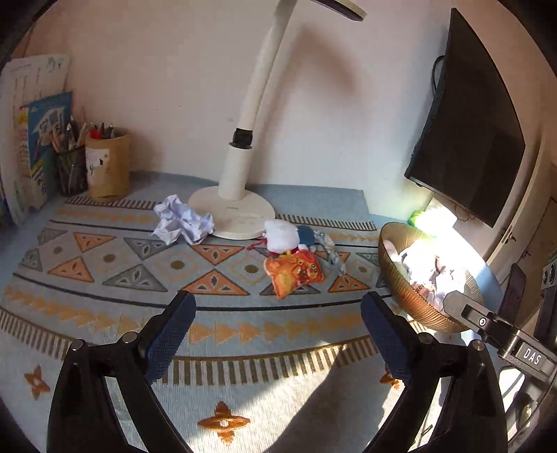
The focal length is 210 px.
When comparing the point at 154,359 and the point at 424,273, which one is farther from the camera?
the point at 424,273

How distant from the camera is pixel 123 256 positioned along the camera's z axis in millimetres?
228

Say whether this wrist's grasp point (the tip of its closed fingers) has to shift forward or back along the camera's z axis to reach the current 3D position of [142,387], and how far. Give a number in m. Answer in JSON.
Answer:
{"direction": "back", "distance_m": 0.089}

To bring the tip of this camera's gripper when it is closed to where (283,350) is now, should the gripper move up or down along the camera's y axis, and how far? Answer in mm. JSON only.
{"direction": "down", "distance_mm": 88}

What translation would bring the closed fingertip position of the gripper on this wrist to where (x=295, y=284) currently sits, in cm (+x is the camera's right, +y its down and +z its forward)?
(2.4, 3.0, 13.1)

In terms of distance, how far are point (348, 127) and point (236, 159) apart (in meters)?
0.266

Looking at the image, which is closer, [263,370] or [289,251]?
[263,370]

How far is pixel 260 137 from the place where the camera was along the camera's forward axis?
401 mm

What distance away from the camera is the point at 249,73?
31.2 centimetres

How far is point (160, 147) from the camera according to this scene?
0.361 meters

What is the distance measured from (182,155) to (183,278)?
0.882 feet

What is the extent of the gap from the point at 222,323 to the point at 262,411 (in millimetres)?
102

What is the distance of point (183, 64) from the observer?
0.894ft

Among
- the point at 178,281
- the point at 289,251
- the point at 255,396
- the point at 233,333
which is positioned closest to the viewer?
the point at 255,396

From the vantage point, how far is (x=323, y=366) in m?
0.192

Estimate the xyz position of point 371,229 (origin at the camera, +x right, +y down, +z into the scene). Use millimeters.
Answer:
(229, -8, 481)

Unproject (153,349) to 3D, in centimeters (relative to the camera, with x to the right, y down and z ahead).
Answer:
(-4.6, 4.3, 6.2)

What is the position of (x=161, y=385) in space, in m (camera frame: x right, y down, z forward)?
(-0.100, 0.134, 0.131)

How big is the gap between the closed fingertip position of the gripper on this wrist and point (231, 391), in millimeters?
115

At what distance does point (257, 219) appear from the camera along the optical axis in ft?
1.167

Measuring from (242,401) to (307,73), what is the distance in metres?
0.504

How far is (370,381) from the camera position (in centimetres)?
18.2

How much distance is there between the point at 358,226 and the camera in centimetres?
47.8

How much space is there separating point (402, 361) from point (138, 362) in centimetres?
9.8

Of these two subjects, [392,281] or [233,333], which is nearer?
[233,333]

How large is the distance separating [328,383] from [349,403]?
34 millimetres

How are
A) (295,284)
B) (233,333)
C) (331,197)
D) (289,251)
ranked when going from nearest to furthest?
1. (233,333)
2. (295,284)
3. (289,251)
4. (331,197)
